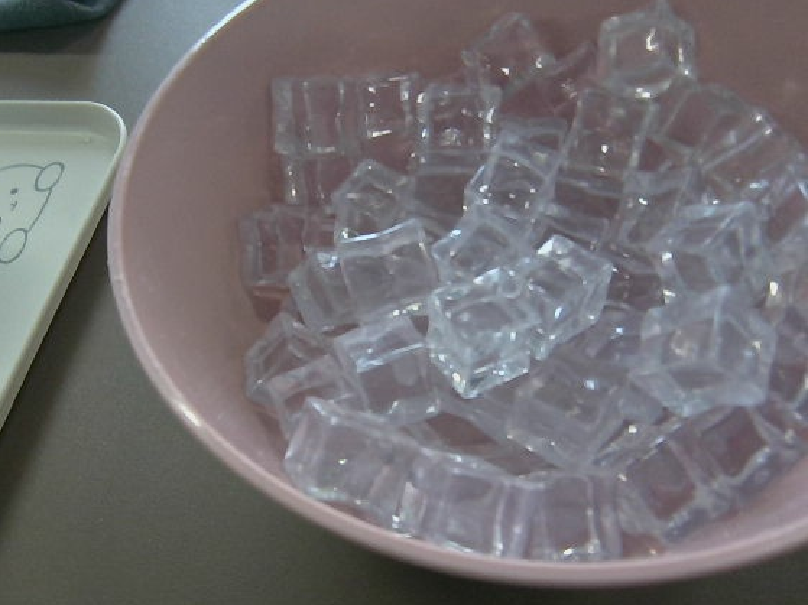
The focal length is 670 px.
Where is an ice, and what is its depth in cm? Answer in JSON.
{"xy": [707, 344], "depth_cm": 15.7}
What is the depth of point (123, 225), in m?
0.16
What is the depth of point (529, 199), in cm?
20.0
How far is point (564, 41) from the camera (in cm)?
22.0
